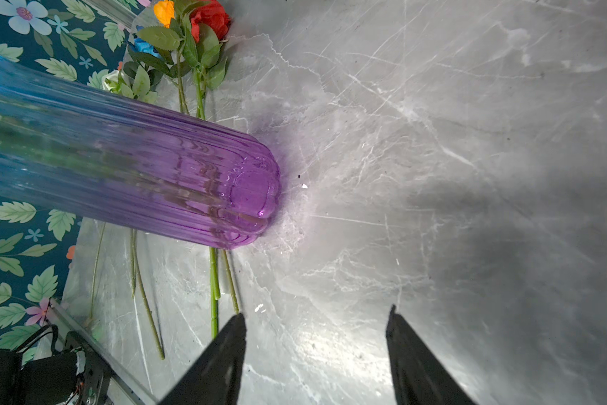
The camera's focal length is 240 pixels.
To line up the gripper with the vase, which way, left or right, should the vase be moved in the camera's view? right
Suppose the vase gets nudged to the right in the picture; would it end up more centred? yes
